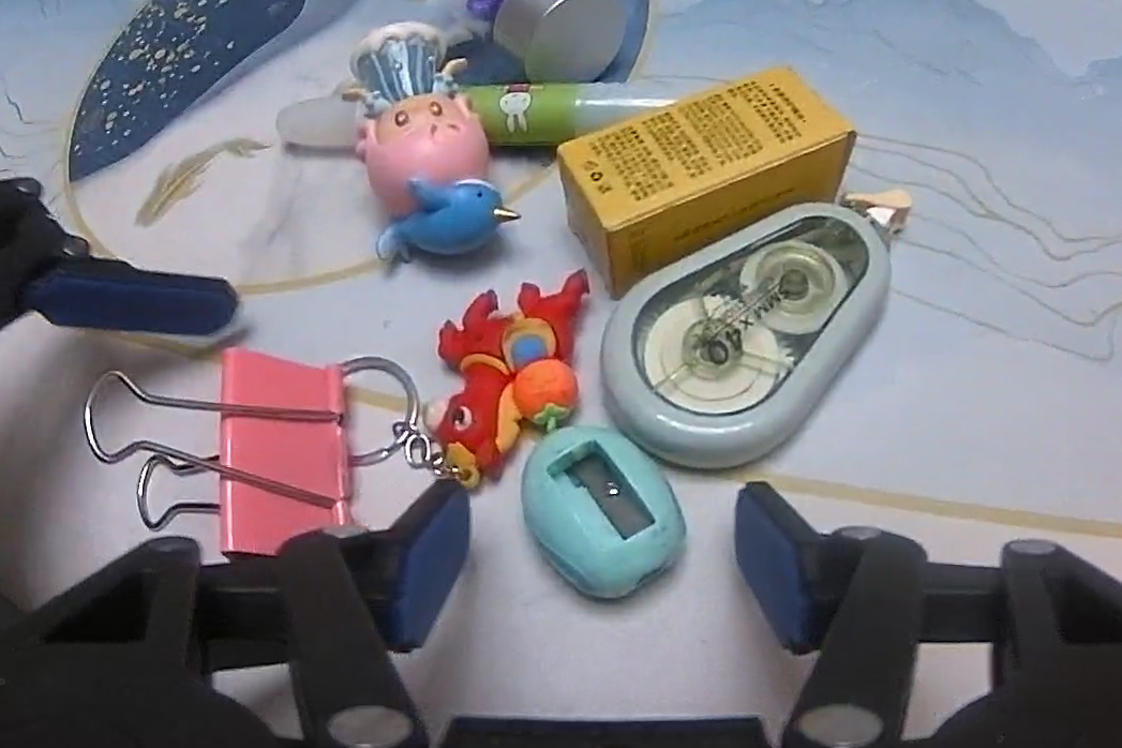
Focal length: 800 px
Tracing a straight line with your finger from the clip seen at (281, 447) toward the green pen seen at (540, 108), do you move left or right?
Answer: right
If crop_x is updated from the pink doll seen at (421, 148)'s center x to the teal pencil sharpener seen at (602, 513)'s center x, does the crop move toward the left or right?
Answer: right
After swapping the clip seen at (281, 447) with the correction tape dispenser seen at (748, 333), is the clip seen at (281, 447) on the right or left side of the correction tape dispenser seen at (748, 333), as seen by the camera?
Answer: right
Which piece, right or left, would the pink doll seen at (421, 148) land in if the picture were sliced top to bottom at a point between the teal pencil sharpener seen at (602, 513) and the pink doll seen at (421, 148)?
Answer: left
